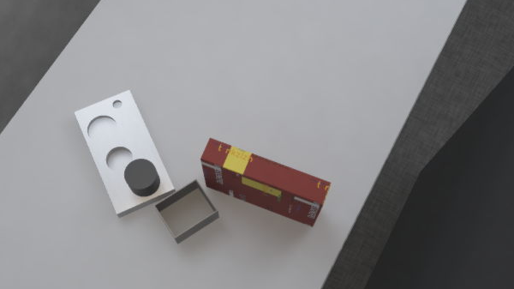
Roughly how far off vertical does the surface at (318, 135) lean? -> 90 deg
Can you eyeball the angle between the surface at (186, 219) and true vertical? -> 90 deg
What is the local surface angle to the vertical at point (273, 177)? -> 90 deg
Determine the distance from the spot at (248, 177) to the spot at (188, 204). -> 14.8 cm
